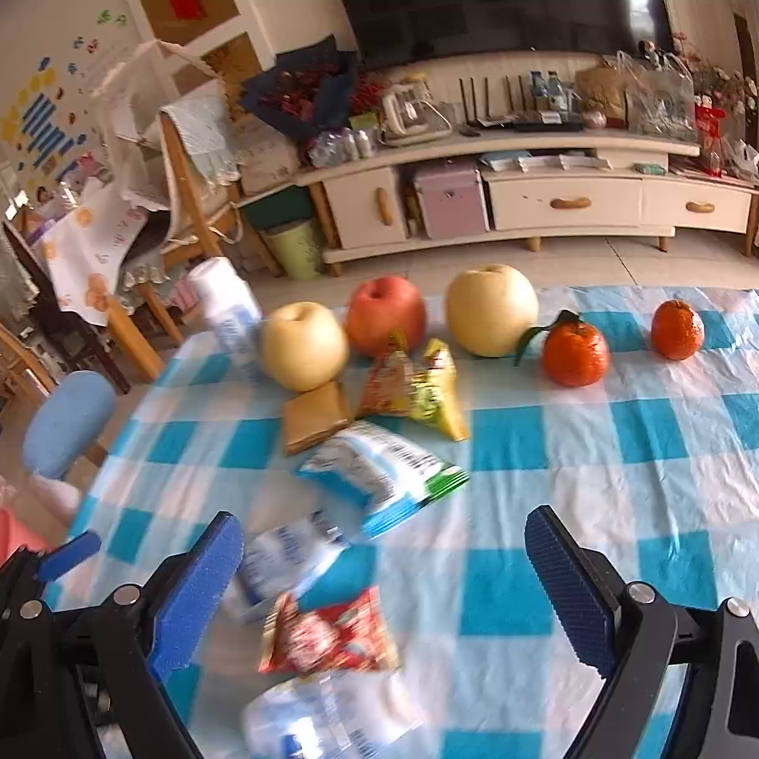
Would a hand coming straight in from the left edge of the frame pass the white bottle @ (228, 314)'s horizontal position before reaching the orange-and-yellow packet @ (413, 388)'s? Format: JSON
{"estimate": "yes"}
A laser rangefinder at the camera fires one pulse that strikes both the flat tan square and the red snack wrapper @ (328, 632). Does the reflection off the flat tan square come back later? Format: JSON
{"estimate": "yes"}
If the red snack wrapper @ (328, 632) were perfectly sharp in this shot, would any blur on the flat tan square come from it being behind the focus or in front of the focus? Format: JSON
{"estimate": "behind the focus"}
If the image is rotated 180 degrees, which side of the white bottle @ (228, 314) does the red apple end up on: right or left? Format: JSON
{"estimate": "left"}
